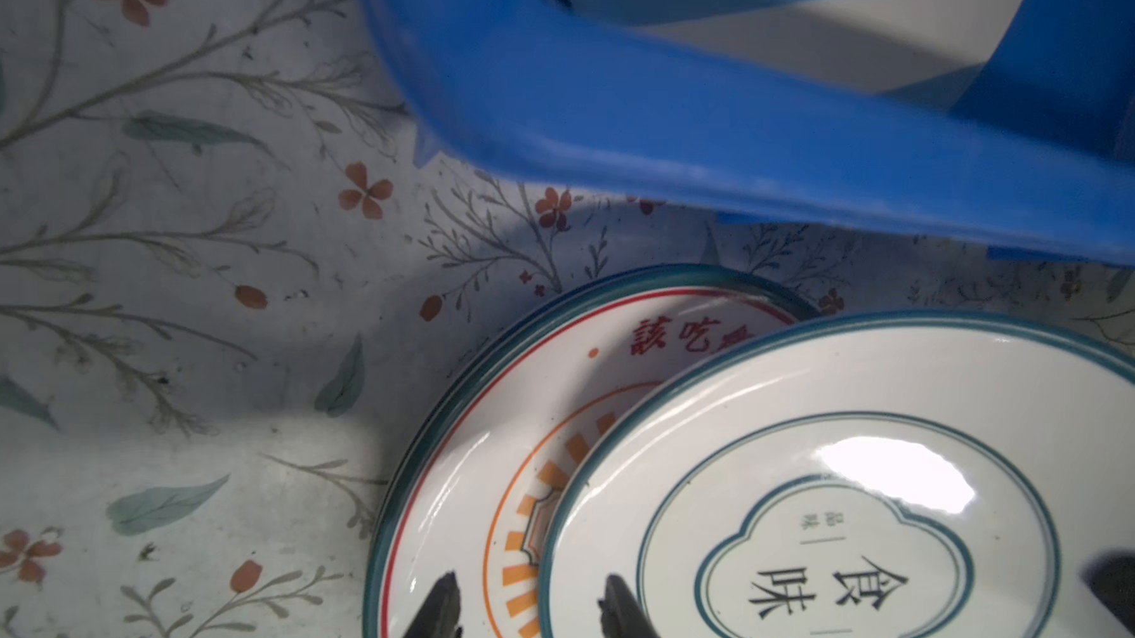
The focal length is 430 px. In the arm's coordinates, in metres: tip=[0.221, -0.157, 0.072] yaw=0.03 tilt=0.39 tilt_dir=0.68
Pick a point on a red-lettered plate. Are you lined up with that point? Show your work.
Red-lettered plate: at (465, 470)
Spot straight below the gripper: (479, 499)
Error right in the image ≈ -0.005 m
Error up in the image ≈ 0.011 m
Image right, in the arm's axes = (cos(yaw), sin(yaw)) = (cos(0.03), sin(0.03)) = (1.000, 0.030)
Image up, in the arm's axes = (-sin(yaw), cos(yaw)) = (-0.030, 1.000)
Move = error right × image right + error up × image up = -0.005 × (1.000, 0.030) + 0.011 × (-0.030, 1.000) = (-0.005, 0.011) m
New position = tip + move = (0.221, -0.157) + (-0.005, 0.011) = (0.216, -0.146) m
Length of the move = √((-0.005)² + 0.011²) = 0.012 m
Lined up (within 0.02 m)? 0.012 < 0.02, so yes
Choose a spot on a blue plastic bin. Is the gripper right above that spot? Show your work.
Blue plastic bin: at (707, 140)
Spot straight below the gripper: (479, 499)
Error right in the image ≈ 0.008 m
Error up in the image ≈ 0.082 m
Image right, in the arm's axes = (cos(yaw), sin(yaw)) = (cos(0.03), sin(0.03)) = (1.000, 0.030)
Image up, in the arm's axes = (-sin(yaw), cos(yaw)) = (-0.030, 1.000)
Move = error right × image right + error up × image up = 0.008 × (1.000, 0.030) + 0.082 × (-0.030, 1.000) = (0.006, 0.082) m
New position = tip + move = (0.221, -0.157) + (0.006, 0.082) = (0.227, -0.075) m
Length of the move = √(0.006² + 0.082²) = 0.082 m
Lined up (within 0.02 m)? 0.082 ≥ 0.02, so no
